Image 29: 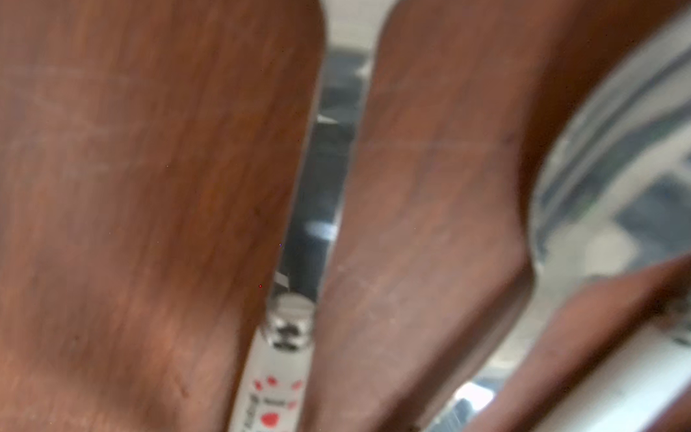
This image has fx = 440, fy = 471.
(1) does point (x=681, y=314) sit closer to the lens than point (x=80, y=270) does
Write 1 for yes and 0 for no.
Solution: 0
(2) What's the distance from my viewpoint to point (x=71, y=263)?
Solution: Looks like 61 mm.
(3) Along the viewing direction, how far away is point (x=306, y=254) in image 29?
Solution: It's roughly 67 mm from the lens.
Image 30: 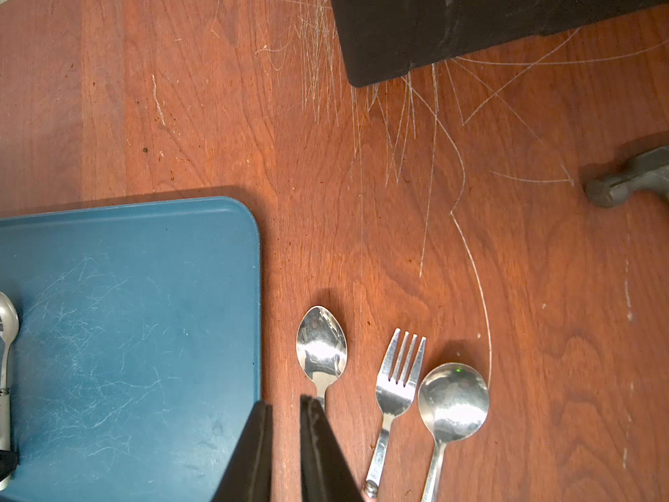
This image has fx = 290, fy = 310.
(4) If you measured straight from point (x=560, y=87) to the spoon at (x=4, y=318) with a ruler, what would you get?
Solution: Just about 488 mm.
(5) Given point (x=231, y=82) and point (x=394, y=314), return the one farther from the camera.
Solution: My answer is point (x=231, y=82).
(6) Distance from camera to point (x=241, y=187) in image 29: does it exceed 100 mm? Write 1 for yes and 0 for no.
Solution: 0
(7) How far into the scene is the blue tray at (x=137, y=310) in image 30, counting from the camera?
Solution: About 233 mm.
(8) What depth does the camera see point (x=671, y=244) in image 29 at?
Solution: Point (x=671, y=244) in image 29 sits about 72 mm away.
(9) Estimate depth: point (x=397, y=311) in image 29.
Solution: The depth is 77 mm.
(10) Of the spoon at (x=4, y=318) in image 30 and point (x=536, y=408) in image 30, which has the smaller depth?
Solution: Point (x=536, y=408) in image 30 is closest.
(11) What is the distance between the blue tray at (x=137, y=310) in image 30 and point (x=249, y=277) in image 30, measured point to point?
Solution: Just about 110 mm.
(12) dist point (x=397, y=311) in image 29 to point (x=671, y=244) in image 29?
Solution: Around 38 mm.
